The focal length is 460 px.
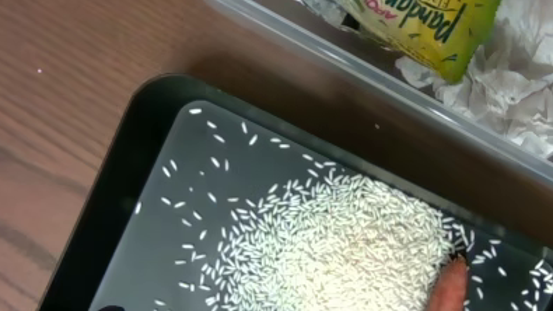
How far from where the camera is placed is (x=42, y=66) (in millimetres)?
286

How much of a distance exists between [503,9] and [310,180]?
139 millimetres

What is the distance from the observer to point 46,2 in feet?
0.94

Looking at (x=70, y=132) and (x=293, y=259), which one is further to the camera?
(x=70, y=132)

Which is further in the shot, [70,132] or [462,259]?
[70,132]

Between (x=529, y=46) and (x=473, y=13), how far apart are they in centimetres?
3.4

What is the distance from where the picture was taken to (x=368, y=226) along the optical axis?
0.848 feet

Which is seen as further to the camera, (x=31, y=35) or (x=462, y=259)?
(x=31, y=35)

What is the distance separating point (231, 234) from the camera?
0.27 metres

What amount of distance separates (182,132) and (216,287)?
0.09 metres

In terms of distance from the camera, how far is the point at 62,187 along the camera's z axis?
28.6 centimetres

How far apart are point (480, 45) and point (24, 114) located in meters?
0.26

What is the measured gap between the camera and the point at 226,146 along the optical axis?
0.27 meters

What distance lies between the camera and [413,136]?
0.850 feet

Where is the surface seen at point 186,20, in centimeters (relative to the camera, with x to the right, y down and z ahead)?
(-5.0, -7.8, 27.5)

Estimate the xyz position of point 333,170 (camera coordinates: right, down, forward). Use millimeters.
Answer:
(34, 9, 261)

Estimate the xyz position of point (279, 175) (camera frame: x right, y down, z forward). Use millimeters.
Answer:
(3, 12, 265)

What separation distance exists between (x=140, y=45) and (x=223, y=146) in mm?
76

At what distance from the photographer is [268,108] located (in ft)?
0.89

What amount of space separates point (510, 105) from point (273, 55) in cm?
13.4

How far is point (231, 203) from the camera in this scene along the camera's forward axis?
269mm
